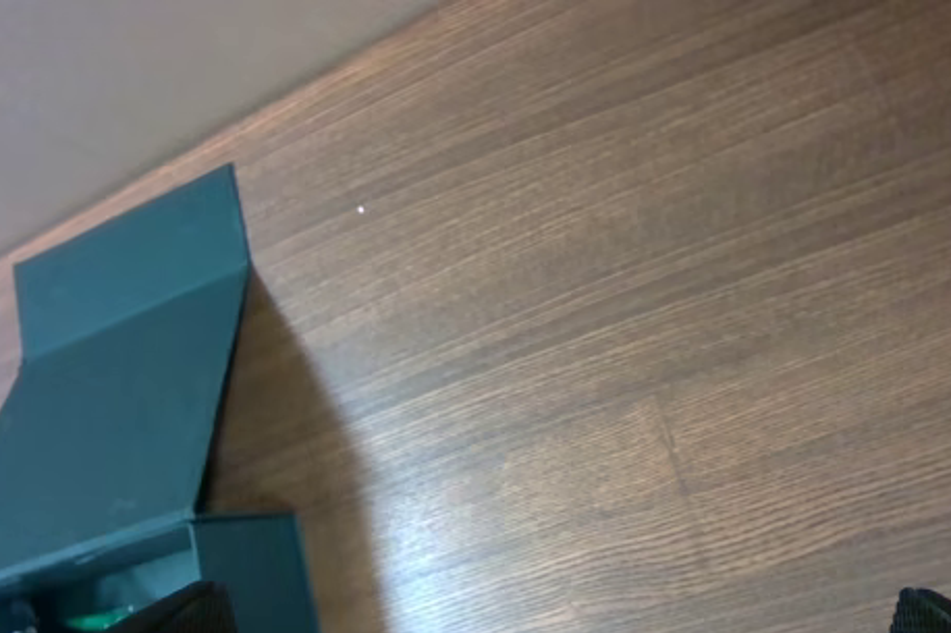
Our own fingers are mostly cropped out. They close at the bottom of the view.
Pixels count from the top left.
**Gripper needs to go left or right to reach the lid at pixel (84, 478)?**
Left

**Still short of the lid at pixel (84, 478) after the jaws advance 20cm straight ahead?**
Yep

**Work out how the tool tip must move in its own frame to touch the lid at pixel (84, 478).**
Left 27.5cm, then down 14.2cm, then forward 24.6cm

